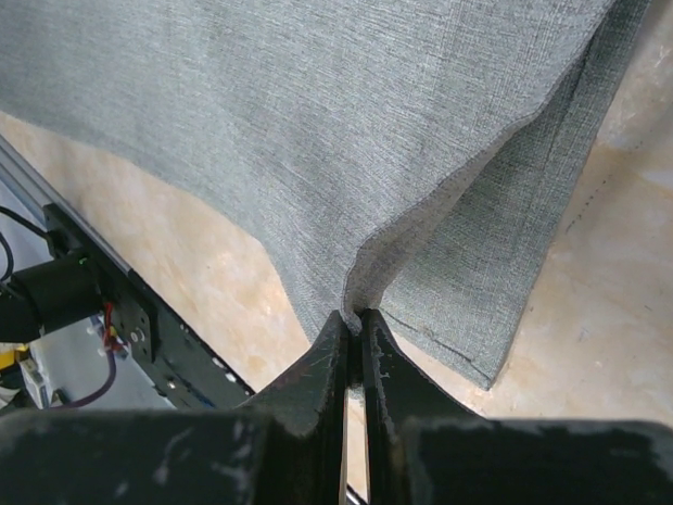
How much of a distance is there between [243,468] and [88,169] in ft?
1.450

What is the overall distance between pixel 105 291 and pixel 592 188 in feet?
1.434

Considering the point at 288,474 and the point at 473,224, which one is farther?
the point at 473,224

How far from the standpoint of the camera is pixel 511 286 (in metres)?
0.173

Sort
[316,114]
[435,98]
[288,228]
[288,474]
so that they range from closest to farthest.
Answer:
[288,474] < [435,98] < [316,114] < [288,228]

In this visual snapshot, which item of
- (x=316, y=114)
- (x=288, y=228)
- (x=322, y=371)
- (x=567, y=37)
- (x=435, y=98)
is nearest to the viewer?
(x=322, y=371)

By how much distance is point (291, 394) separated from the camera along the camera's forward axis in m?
0.083

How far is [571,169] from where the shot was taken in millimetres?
144

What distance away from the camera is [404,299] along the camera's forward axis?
0.214m

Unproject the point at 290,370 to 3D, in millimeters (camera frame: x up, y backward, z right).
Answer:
(-24, -96, -9)

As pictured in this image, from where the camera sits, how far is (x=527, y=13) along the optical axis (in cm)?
13.3

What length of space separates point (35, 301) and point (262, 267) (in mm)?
253

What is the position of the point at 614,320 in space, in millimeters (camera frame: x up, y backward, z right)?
(-23, -151, 94)

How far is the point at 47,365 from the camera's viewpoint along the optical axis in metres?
0.817

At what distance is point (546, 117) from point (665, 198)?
0.042 metres

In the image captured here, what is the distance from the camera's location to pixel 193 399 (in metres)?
0.419

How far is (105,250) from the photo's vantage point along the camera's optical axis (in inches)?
17.72

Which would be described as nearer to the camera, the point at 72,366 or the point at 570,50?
the point at 570,50

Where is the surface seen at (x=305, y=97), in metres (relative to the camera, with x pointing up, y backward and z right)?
(0.068, -0.207, -0.013)

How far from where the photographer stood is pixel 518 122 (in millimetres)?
142

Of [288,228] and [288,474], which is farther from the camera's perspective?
[288,228]

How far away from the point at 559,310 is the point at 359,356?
0.091 m

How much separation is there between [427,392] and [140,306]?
382 millimetres
